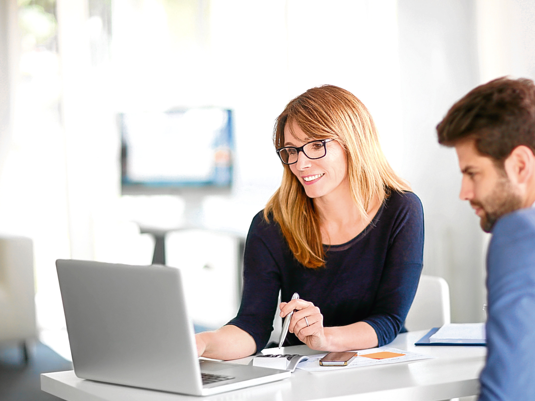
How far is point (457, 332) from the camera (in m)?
3.758
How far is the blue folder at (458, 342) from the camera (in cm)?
365.7
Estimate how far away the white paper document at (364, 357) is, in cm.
348.3
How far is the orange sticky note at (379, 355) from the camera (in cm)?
355.0
